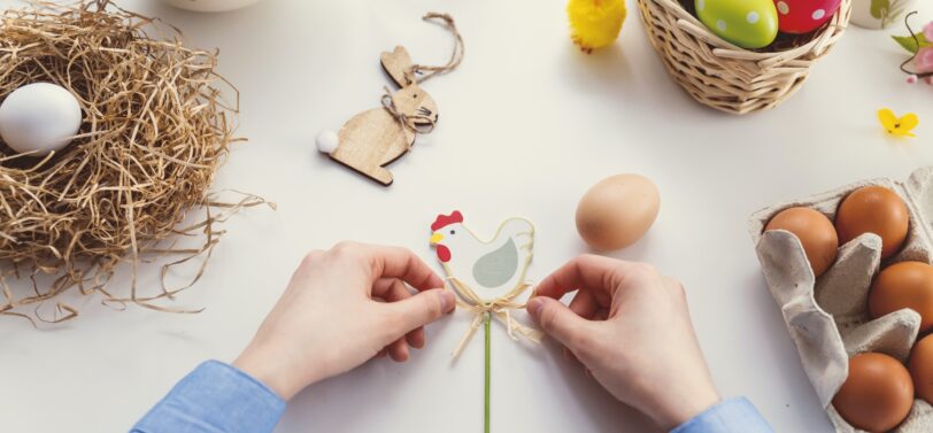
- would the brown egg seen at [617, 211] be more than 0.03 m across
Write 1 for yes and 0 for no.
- 1
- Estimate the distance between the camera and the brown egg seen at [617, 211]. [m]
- Around 0.721 m
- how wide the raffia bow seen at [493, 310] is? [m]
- Around 0.062 m
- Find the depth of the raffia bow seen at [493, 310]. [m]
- Around 0.734 m
